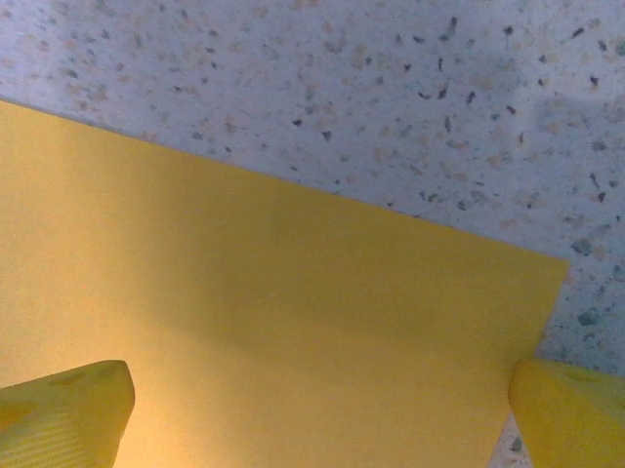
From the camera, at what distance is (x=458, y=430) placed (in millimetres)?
100

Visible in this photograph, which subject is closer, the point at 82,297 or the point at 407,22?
the point at 407,22

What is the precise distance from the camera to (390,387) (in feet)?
0.339

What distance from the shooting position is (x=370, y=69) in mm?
94

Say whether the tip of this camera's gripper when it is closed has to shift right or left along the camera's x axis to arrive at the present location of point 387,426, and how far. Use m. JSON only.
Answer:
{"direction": "right", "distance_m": 0.019}

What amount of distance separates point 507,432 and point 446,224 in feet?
0.184

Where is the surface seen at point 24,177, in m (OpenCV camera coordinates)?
(-0.094, -0.020, 0.123)

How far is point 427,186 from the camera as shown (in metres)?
0.095

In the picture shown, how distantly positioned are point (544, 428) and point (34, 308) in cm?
15.3

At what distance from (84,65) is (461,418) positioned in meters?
0.147

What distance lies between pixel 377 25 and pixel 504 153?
4.4 cm

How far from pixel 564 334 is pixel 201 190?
101 millimetres

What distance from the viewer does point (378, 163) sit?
97 millimetres

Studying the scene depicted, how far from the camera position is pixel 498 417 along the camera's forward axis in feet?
0.320

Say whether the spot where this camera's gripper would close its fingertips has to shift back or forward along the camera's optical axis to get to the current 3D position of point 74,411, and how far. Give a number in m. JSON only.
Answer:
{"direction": "back", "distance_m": 0.019}

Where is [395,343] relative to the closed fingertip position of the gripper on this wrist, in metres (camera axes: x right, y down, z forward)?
(0.020, -0.006, 0.008)

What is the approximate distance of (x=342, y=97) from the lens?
9.7 cm

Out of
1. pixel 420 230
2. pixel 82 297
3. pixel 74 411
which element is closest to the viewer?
pixel 74 411

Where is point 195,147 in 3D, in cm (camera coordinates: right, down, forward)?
(-3.3, -2.6, 10.8)

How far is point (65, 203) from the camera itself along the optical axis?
12.1 cm

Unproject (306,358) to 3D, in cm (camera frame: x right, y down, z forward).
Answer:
(-0.2, 3.4, 10.8)

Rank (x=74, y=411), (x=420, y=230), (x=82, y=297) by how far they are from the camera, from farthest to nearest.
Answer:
(x=82, y=297) > (x=420, y=230) > (x=74, y=411)

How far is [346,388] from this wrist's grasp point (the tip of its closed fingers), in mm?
17

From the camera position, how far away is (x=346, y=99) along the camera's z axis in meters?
0.097

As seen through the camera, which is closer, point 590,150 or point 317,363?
point 590,150

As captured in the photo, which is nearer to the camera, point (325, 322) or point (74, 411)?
point (74, 411)
